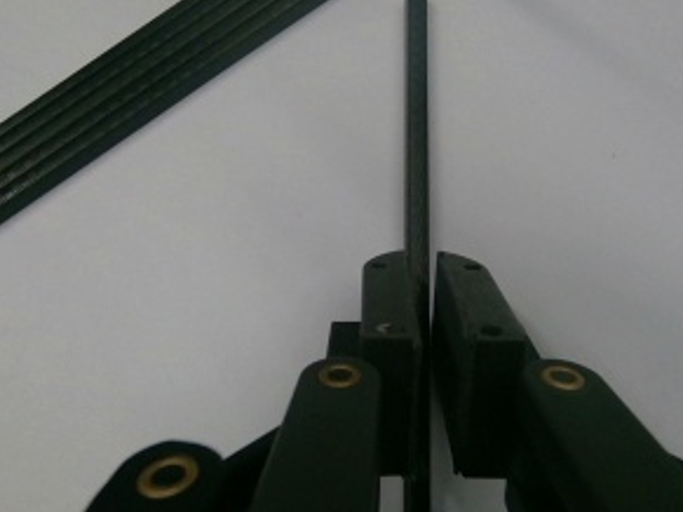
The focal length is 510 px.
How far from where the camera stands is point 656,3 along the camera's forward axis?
14.6 cm

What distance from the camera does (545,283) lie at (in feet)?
0.380

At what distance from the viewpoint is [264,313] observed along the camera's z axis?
122 mm

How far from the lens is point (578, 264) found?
0.383ft

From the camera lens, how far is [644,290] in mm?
112

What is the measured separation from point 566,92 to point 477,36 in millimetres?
32

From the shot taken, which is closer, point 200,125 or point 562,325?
point 562,325

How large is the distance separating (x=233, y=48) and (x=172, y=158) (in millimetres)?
39

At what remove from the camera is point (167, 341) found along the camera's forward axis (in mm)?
122

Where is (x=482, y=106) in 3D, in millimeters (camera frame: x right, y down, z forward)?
(39, -41, 138)

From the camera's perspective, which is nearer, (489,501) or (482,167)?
(489,501)

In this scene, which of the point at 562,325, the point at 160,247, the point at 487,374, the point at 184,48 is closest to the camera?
the point at 487,374

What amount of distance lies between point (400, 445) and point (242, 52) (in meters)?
0.127

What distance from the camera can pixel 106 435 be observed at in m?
0.115

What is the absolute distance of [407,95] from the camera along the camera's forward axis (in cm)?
14.0

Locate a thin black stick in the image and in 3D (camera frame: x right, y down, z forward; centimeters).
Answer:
(414,116), at (2.0, -3.7, 13.5)

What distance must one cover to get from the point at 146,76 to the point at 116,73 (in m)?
0.010

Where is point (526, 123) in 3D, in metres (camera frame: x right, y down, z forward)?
(0.050, -0.036, 0.134)
